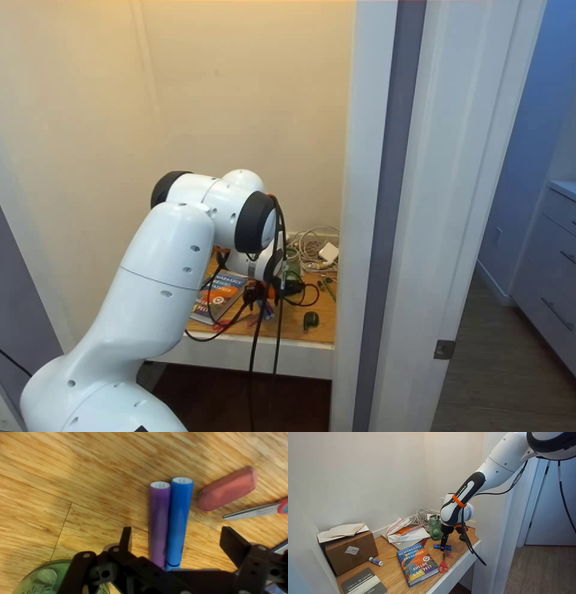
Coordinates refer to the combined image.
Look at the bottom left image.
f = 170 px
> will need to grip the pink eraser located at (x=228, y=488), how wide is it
22 millimeters
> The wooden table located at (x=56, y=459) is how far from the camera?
127 millimeters
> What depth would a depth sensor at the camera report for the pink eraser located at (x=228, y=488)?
139 millimeters
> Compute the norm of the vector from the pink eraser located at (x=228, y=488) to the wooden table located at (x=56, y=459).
140 millimeters
